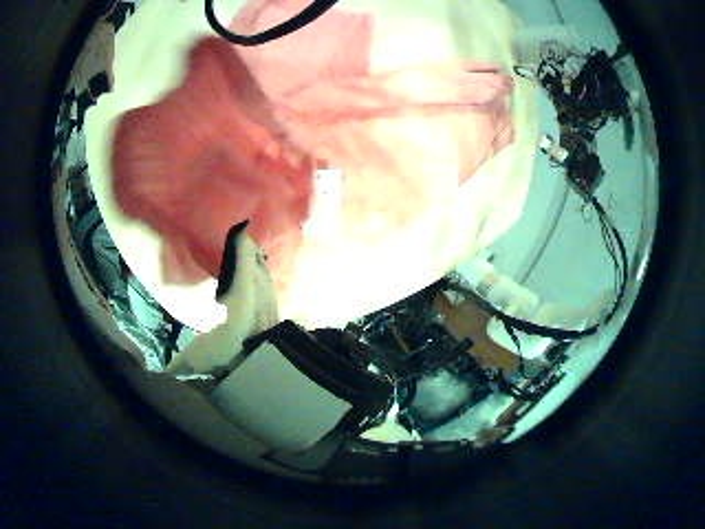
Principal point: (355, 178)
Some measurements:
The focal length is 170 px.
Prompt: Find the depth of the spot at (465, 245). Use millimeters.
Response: 384 millimeters.

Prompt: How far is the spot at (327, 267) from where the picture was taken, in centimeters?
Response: 25 centimeters.

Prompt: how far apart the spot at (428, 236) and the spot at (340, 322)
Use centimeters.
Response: 30 centimeters.

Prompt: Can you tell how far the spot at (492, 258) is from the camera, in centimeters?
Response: 104 centimeters.

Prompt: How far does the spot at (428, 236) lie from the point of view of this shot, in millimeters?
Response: 310 millimeters.

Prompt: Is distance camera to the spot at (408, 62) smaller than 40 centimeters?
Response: Yes.

